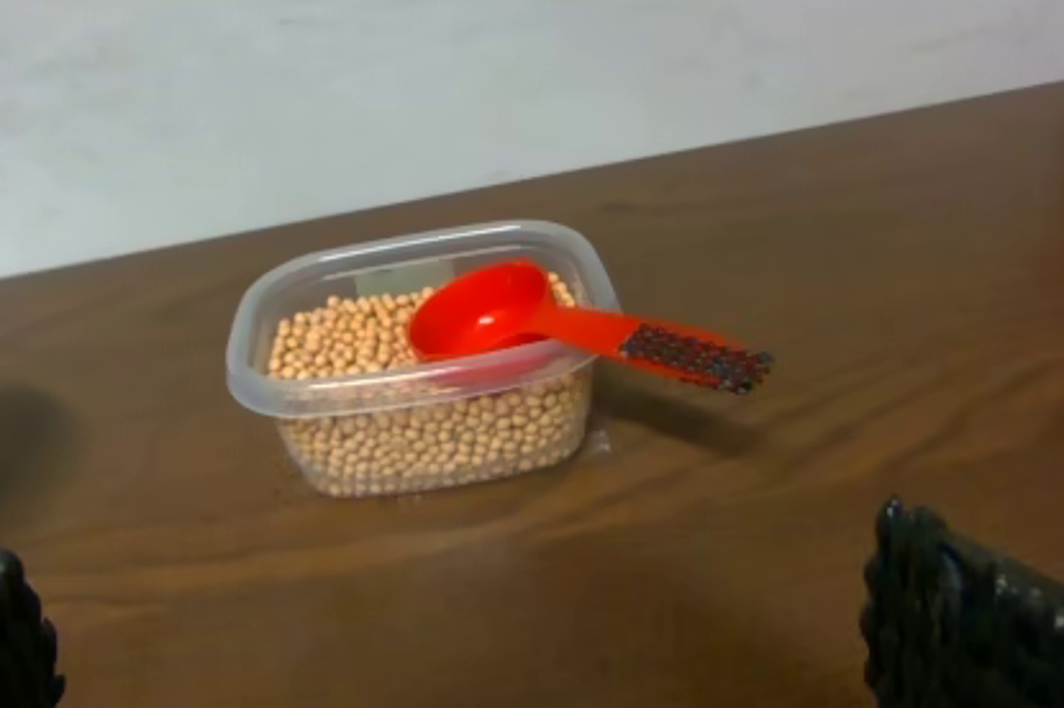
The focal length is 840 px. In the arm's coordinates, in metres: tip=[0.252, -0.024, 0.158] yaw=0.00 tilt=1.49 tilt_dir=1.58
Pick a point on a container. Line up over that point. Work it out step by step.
Container: pixel (434, 375)
Going straight down, the gripper lands: below the image
Offset right in the image ≈ -0.012 m
Offset up in the image ≈ 0.188 m
Image right, in the arm's axes = (cos(yaw), sin(yaw)) = (cos(0.00), sin(0.00)) = (1.000, 0.000)
Image up, in the arm's axes = (-sin(yaw), cos(yaw)) = (0.000, 1.000)
Move = offset right × image right + offset up × image up = -0.012 × (1.000, 0.000) + 0.188 × (0.000, 1.000) = (-0.012, 0.188) m
Goal = tip + move = (0.252, -0.024) + (-0.012, 0.188) = (0.240, 0.164) m
Length of the move = √((-0.012)² + 0.188²) = 0.188 m
Lined up before moving (within 0.02 m)? 0.188 ≥ 0.02, so no
